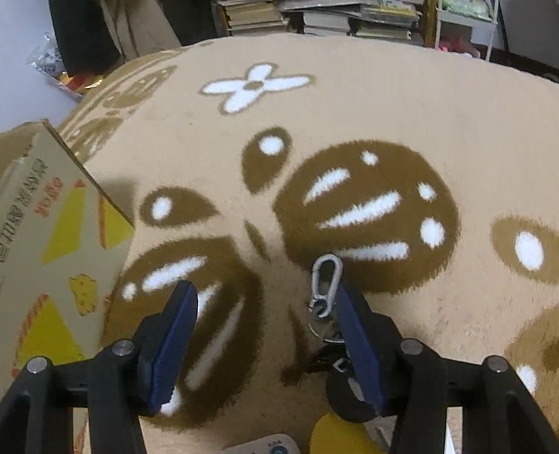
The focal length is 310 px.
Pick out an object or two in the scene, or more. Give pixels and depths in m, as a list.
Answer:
- silver carabiner keychain (325,282): 0.171 m
- patterned rug (442,116): 0.224 m

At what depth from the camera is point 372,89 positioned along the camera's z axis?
0.251 metres

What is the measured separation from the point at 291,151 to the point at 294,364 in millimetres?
143

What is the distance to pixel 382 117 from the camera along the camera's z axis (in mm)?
228

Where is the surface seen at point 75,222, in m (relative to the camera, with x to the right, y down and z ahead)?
(-0.116, -0.001, 0.148)

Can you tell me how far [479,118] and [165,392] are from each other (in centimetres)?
28.9

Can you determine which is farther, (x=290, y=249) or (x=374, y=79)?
(x=374, y=79)

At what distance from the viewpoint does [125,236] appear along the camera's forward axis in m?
0.197

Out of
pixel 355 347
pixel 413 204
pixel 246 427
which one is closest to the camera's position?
pixel 355 347

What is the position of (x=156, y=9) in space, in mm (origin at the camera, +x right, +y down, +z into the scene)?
(-388, -686, 743)

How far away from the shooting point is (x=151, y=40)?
83.1cm

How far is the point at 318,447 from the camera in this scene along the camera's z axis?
112 millimetres

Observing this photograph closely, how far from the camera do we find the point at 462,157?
0.199m

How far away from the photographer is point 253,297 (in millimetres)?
173

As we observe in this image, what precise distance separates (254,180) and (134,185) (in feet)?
0.334

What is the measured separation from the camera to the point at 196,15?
85.6 centimetres

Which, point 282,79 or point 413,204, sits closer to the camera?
point 413,204

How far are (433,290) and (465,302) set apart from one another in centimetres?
2.2
